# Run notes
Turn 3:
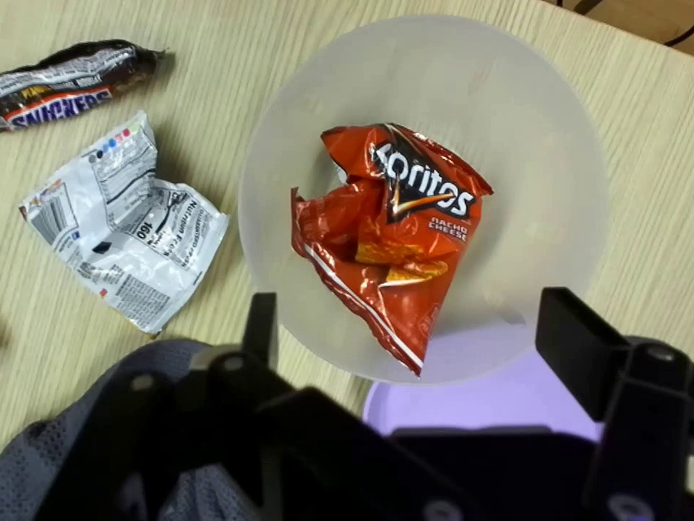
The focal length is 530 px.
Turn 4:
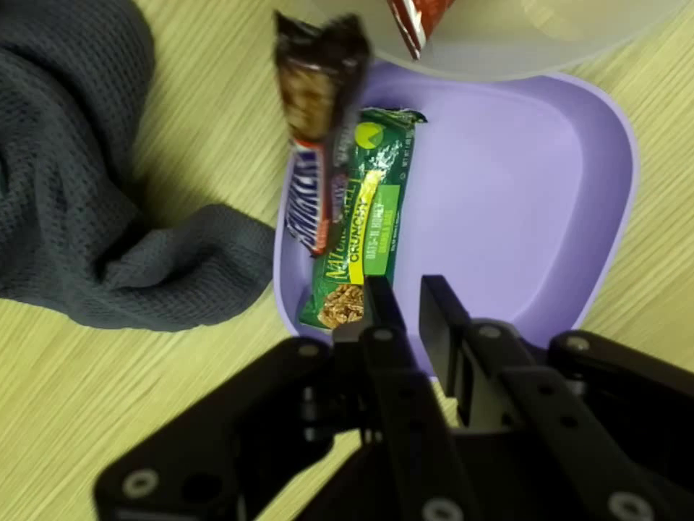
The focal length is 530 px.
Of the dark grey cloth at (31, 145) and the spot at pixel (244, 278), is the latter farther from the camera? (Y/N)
Y.
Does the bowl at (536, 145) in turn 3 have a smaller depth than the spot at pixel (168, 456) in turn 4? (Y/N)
N.
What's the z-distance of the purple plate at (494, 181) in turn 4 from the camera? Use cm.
31.5
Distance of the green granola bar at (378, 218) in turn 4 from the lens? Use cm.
28.6
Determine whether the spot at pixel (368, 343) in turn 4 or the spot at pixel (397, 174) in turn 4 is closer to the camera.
spot at pixel (368, 343) in turn 4
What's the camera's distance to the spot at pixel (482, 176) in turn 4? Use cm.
31.3
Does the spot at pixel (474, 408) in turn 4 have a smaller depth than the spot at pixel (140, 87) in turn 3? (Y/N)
Y.
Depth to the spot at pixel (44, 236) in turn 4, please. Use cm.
24.9
